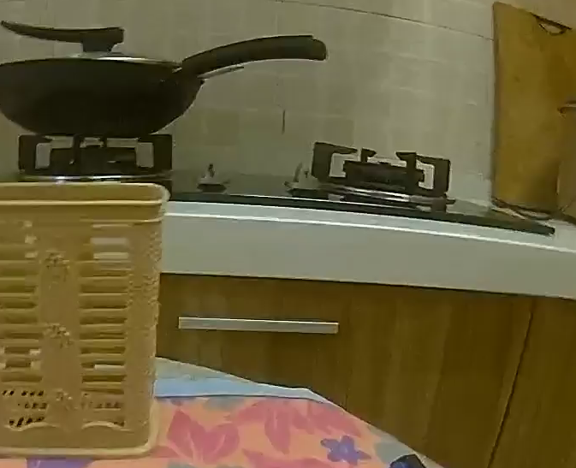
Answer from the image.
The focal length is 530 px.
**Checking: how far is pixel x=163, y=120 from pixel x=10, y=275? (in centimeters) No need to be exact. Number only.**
49

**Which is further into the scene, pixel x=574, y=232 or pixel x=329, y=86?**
pixel x=329, y=86

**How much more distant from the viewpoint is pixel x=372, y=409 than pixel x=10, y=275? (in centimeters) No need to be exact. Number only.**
28

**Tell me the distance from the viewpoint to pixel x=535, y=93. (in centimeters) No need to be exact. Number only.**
107

